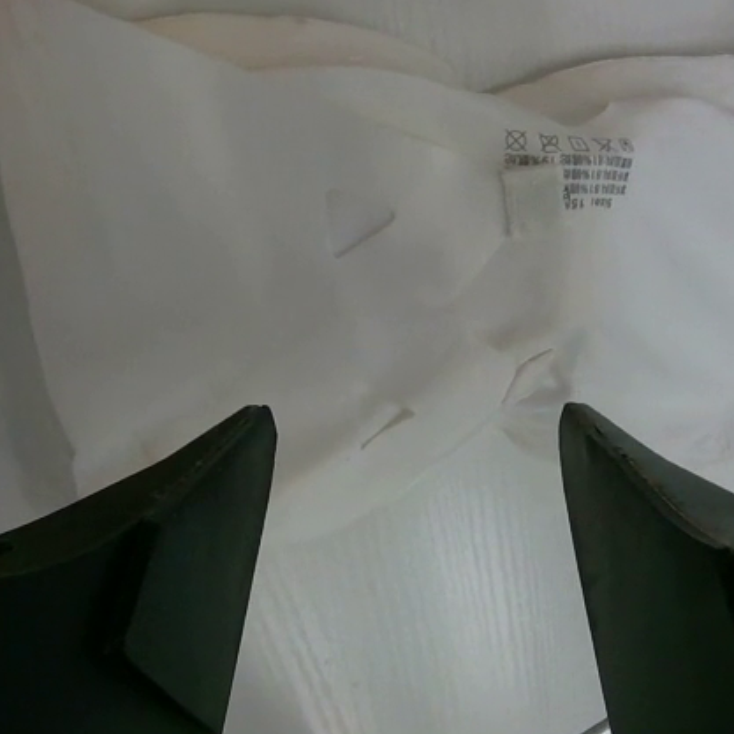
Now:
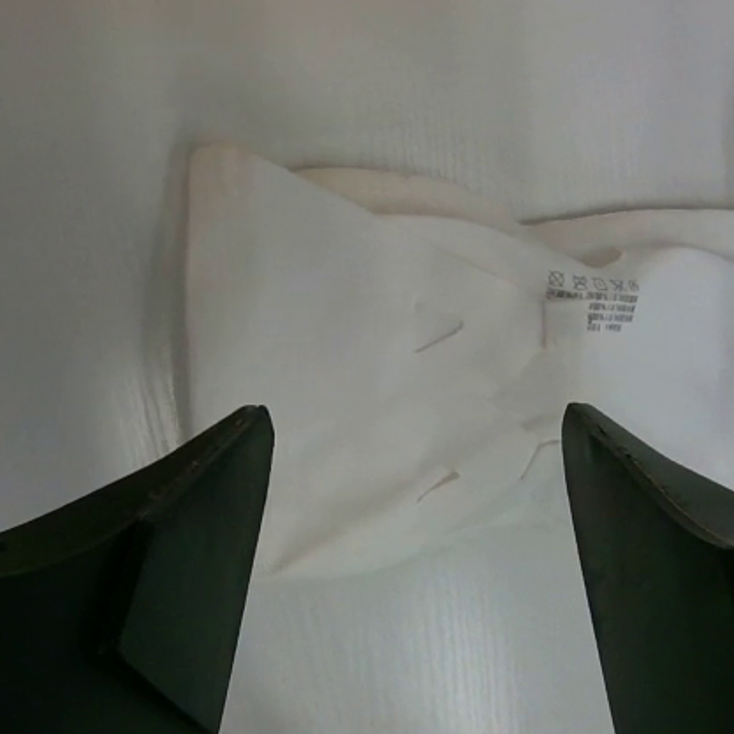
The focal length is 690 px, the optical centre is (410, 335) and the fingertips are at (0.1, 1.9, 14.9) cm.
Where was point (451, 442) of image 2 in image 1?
[398, 371]
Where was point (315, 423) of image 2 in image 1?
[207, 360]
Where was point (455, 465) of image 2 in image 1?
[406, 400]
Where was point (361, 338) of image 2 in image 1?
[254, 246]
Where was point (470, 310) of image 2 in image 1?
[403, 194]
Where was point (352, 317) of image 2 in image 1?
[239, 219]
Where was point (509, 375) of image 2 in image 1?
[466, 277]
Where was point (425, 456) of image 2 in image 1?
[365, 392]
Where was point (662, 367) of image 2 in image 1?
[662, 256]
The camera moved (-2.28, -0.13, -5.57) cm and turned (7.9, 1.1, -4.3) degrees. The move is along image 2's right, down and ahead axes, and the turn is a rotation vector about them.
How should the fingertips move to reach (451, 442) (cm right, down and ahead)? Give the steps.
Match in image 1: (398, 371)
Lens distortion: small
With the camera's turn undone = (398, 371) rotated by (-7.9, -1.1, 4.3) degrees = (378, 466)
Parallax in x = 378 − 451 = -73 px
Pixels from centre = 378 − 410 = -32 px
Depth = (focal length × move right − pixels from centre × move ahead) ÷ parallax = (690 × (-2.28) − (-32) × (-5.57)) ÷ (-73) = (-1573.2 − 178.24) ÷ (-73) = -1751.44 ÷ (-73) = 24.0 cm
Right of the camera = (x − centre x) × depth ÷ focal length = (451 − 410) × 24.0 ÷ 690 = 1.4 cm
Down from the camera = (y − centre y) × depth ÷ focal length = (442 − 335) × 24.0 ÷ 690 = 3.7 cm
From the fingertips = (right, down, depth) − fingertips = (1.4, 3.7, 24.0) − (0.1, 1.9, 14.9) = (1.3, 1.8, 9.1) cm
Between the fingers? no
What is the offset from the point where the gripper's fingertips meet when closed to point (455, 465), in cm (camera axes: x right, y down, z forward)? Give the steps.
Match in image 1: (406, 400)
Lens distortion: small
With the camera's turn undone = (406, 400) rotated by (-7.9, -1.1, 4.3) degrees = (384, 497)
Parallax in x = 384 − 455 = -71 px
Pixels from centre = 384 − 410 = -26 px
Depth = (focal length × move right − pixels from centre × move ahead) ÷ parallax = (690 × (-2.28) − (-26) × (-5.57)) ÷ (-71) = (-1573.2 − 144.82) ÷ (-71) = -1718.02 ÷ (-71) = 24.2 cm
Right of the camera = (x − centre x) × depth ÷ focal length = (455 − 410) × 24.2 ÷ 690 = 1.6 cm
Down from the camera = (y − centre y) × depth ÷ focal length = (465 − 335) × 24.2 ÷ 690 = 4.6 cm
From the fingertips = (right, down, depth) − fingertips = (1.6, 4.6, 24.2) − (0.1, 1.9, 14.9) = (1.5, 2.7, 9.3) cm
Between the fingers? no
